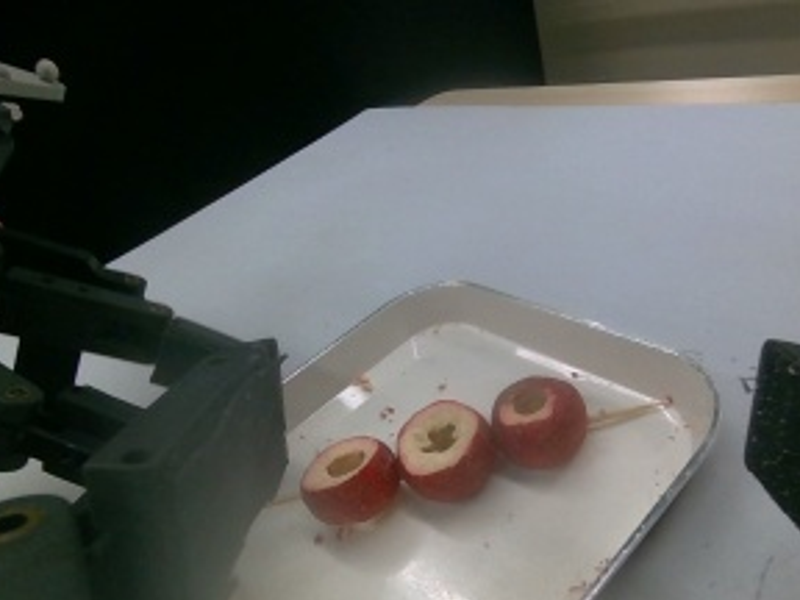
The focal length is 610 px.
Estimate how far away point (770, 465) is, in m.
0.092
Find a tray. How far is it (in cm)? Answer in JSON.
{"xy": [459, 587], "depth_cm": 16.8}
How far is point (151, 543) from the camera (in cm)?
6.3
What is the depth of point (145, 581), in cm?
6.4
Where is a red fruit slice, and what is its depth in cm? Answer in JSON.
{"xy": [445, 451], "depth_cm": 18.3}
